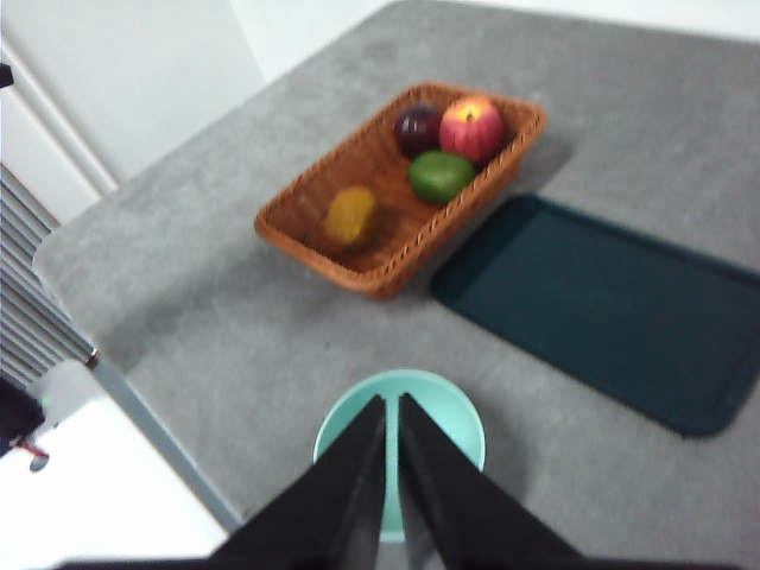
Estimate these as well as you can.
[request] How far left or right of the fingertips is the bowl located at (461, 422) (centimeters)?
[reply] Approximately 5.2 cm to the right.
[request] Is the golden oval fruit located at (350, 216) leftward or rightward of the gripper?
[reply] For the golden oval fruit located at (350, 216), it's left.
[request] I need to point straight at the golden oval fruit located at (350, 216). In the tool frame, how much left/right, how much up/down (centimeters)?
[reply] You'd move 3.9 cm to the left and 5.9 cm down.
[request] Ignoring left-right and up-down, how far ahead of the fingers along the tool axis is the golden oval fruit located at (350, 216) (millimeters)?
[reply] Around 418 mm to go.
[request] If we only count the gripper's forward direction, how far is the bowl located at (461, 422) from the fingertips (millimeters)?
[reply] Something like 224 mm.
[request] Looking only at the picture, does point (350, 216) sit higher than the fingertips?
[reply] Yes.
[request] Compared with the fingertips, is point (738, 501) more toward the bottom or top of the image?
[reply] Point (738, 501) is closer to the bottom edge than the fingertips.
